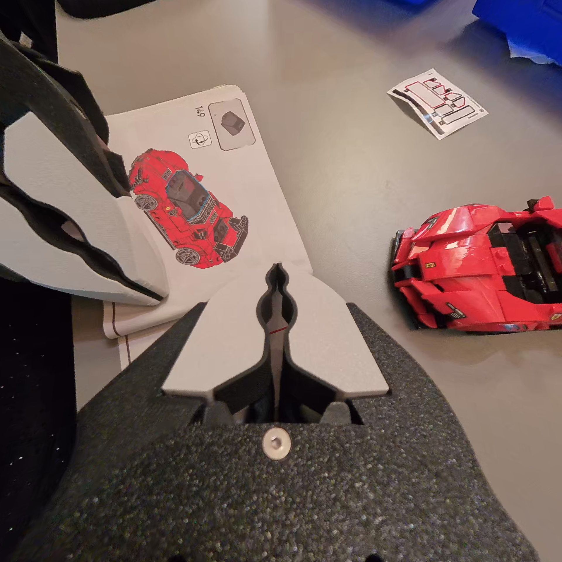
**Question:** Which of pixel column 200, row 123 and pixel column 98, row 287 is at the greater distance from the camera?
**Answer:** pixel column 200, row 123

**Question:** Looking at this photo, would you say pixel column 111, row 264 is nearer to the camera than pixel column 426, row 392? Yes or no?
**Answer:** no

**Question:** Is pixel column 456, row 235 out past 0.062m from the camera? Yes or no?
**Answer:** yes

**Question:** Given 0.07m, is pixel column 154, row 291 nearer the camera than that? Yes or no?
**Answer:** no

